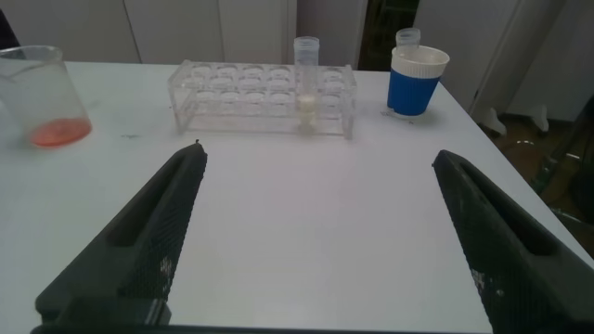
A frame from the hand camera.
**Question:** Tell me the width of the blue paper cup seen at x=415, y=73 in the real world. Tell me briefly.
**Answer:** The physical width of the blue paper cup seen at x=415, y=73 comes out to 0.062 metres.

